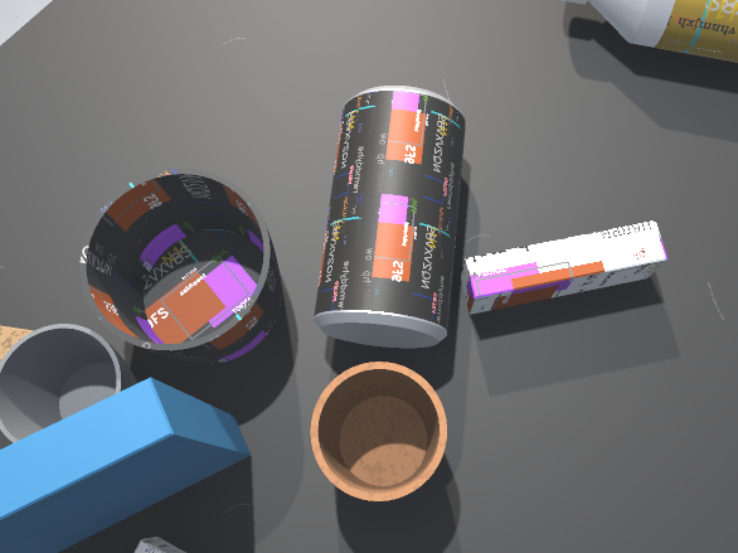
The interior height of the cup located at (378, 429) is 6.6 centimeters.
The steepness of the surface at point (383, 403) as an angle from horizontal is 1°.
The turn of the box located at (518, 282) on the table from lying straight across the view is 11°.
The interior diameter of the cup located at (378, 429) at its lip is 5.2 centimeters.
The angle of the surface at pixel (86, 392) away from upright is 90°.
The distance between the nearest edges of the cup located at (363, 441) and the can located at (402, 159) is 1.9 centimeters.
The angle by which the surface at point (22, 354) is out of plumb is 6°.
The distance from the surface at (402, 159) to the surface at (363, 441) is 14.4 centimeters.
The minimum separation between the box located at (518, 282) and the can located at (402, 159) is 0.5 centimeters.
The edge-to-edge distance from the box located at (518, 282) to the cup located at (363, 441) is 5.2 centimeters.
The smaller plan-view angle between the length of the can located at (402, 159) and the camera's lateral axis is 83°.
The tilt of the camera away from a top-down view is 15°.
